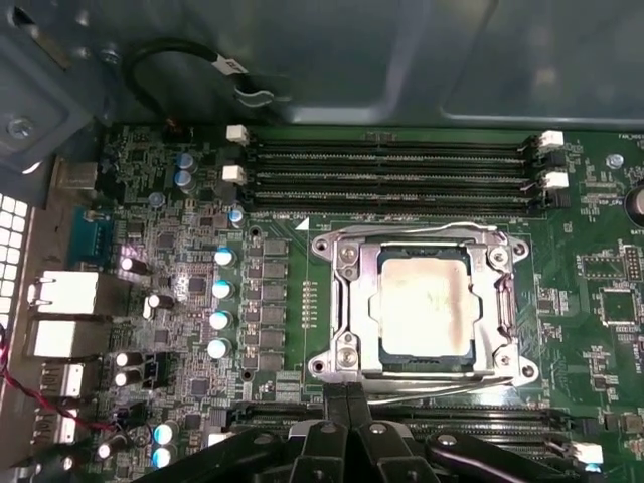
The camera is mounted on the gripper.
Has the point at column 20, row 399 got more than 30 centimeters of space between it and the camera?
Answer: no
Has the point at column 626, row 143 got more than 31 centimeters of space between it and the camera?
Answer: no
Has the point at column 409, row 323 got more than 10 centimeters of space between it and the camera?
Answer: yes
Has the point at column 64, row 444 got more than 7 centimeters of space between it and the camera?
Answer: yes
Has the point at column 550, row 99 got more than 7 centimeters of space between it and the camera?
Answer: yes
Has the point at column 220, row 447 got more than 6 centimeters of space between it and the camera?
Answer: yes
